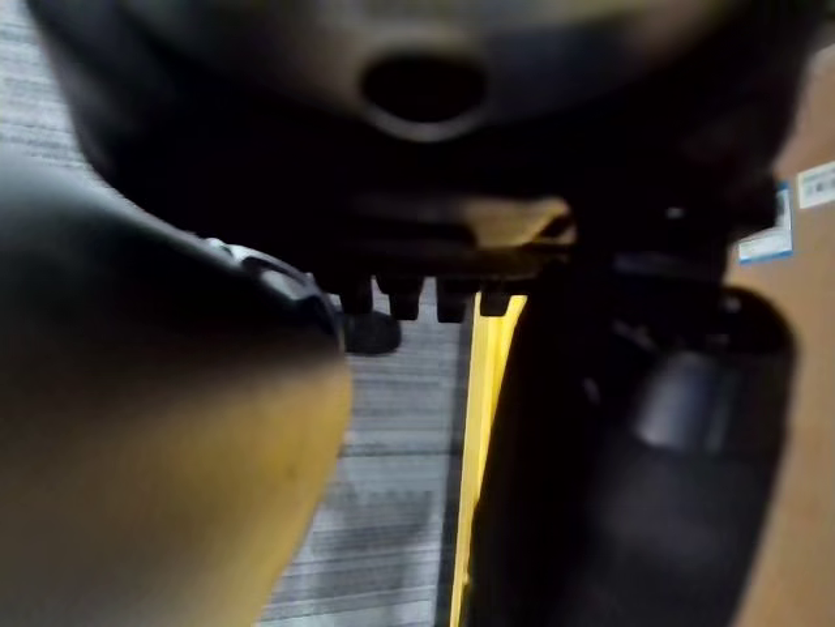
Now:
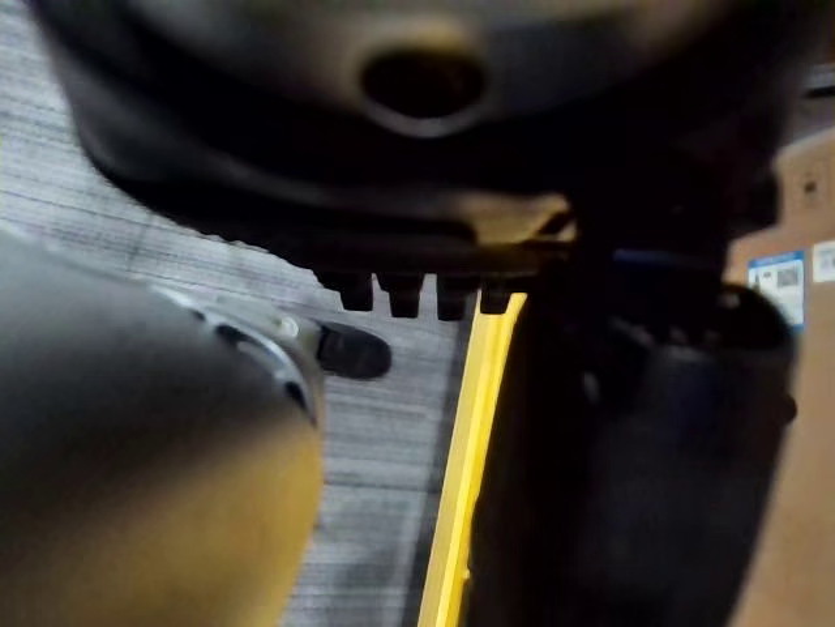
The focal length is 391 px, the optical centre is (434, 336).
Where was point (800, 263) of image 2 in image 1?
[785, 193]
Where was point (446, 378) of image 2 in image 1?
[458, 348]
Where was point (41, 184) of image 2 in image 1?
hidden
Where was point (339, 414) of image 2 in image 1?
[358, 391]
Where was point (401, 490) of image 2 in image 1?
[424, 455]
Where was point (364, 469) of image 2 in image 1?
[388, 439]
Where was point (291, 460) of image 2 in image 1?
[328, 394]
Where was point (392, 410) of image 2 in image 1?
[407, 382]
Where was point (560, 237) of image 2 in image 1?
on the gripper
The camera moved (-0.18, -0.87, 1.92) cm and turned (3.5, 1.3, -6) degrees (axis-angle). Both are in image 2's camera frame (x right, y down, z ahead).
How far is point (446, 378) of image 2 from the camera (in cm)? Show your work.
Same point in image 1: (458, 348)
Lens distortion: small
Without the rotation = (458, 348) rotated by (-3.5, -1.3, 6) degrees = (447, 374)
Disparity in y = 374 - 378 = -4 px, too small to triangulate
Estimated depth: about 64.3 cm
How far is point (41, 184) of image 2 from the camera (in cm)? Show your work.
Same point in image 1: hidden, so can't triangulate
Estimated depth: about 46.8 cm
